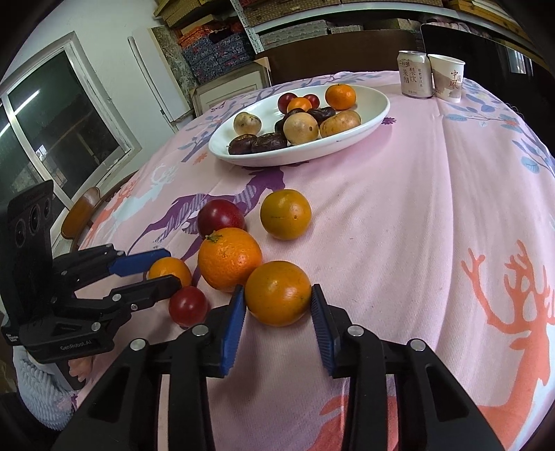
From the viewpoint of this photo, point <129, 311> is 112 mm away.
From the look of it, point <246, 379> is 106 mm from the camera.
The distance from point <277, 222> to point <246, 379> is 104 mm.
The Euclidean distance from point <288, 171> to point <396, 347> measures 192 mm.
The distance between the lens and point <277, 222> is 145 mm.
